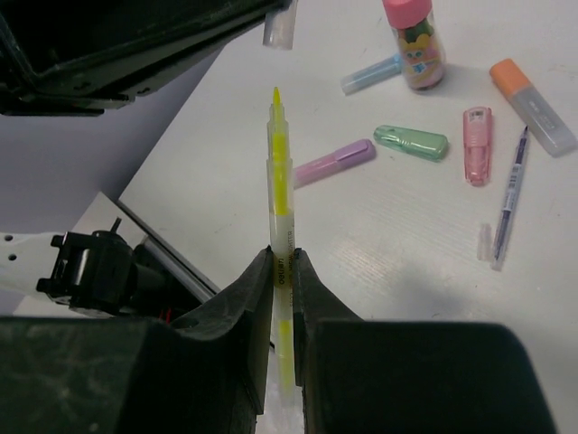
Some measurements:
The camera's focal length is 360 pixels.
So which is further, the yellow pen at (280, 172) or the spot at (233, 108)?
That would be the spot at (233, 108).
From the camera's viewpoint, is the spot at (56, 148) closer in than the spot at (517, 192)? (yes/no)
no
Could you estimate how much farther the spot at (353, 96) is from the camera than the spot at (107, 102) in centimetres?
The spot at (353, 96) is 33.0 cm farther back.
quick q: the spot at (487, 214) under 64 cm from the cam? (yes/no)
yes
Length of the straight line joining the yellow pen at (280, 172) and the spot at (429, 288) in centimetres?
It's about 24.8 cm.
Tell me the distance from the viewpoint to the spot at (429, 288). I need it in centimetres.
Depth: 32.7 cm.
Taking depth into account, what's the distance between the spot at (56, 148) and the spot at (107, 102) in centimetres?
About 56.3 cm, straight-line.
